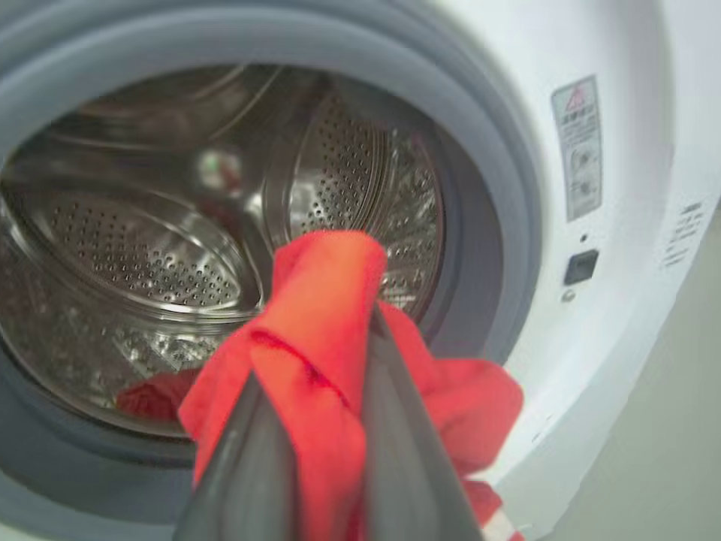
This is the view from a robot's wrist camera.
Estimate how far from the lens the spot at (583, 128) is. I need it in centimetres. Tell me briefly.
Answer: The depth is 17.9 centimeters.
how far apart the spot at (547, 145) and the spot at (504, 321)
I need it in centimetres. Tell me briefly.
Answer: Estimated: 11.9 centimeters.
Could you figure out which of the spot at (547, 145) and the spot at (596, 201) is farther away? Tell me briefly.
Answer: The spot at (596, 201) lies farther out.
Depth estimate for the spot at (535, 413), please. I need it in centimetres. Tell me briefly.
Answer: 31.2 centimeters.
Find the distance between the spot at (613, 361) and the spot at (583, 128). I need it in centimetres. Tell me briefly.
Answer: Just about 20.0 centimeters.
